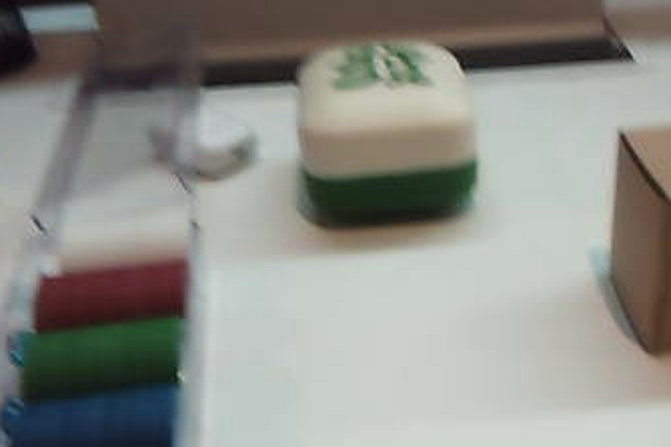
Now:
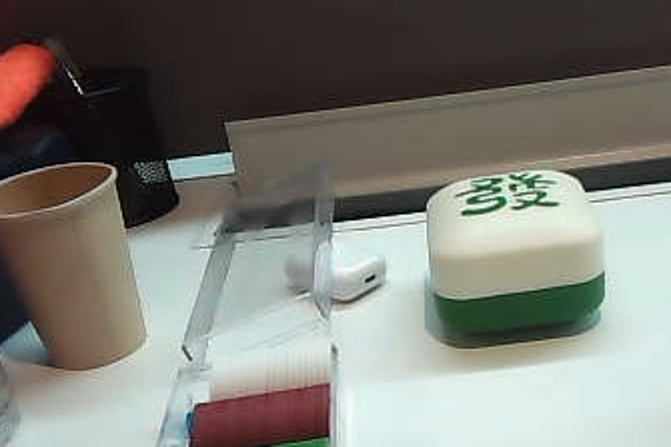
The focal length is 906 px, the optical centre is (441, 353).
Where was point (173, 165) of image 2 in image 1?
[27, 15]
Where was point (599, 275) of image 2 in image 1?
[472, 160]
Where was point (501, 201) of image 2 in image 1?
[376, 77]
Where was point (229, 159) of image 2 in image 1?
[89, 12]
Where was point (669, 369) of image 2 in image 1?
[534, 257]
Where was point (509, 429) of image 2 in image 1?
[373, 313]
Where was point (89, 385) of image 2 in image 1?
out of view
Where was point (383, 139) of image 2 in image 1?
[259, 0]
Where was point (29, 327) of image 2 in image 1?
out of view
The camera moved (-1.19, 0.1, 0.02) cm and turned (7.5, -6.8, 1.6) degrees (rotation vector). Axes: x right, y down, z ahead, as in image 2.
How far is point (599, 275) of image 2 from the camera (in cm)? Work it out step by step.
Match in image 1: (472, 160)
Lens distortion: small
Without the rotation = (472, 160) rotated by (-7.5, 6.8, -1.6) degrees = (575, 278)
Disparity in x = 575 - 599 = -24 px
Pixels from centre = 575 - 441 = 134 px
Depth = (focal length * move right - pixels from centre * move ahead) / disparity = (906 * (-1.19) - 134 * 0.02) / (-24) = (-1078.14 - 2.68) / (-24) = -1080.82 / (-24) = 45.0 cm
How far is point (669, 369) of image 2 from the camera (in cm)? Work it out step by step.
Match in image 1: (534, 257)
Lens distortion: small
Without the rotation = (534, 257) rotated by (-7.5, 6.8, -1.6) degrees = (643, 371)
Disparity in x = 643 - 669 = -26 px
Pixels from centre = 643 - 441 = 202 px
Depth = (focal length * move right - pixels from centre * move ahead) / disparity = (906 * (-1.19) - 202 * 0.02) / (-26) = (-1078.14 - 4.04) / (-26) = -1082.18 / (-26) = 41.6 cm
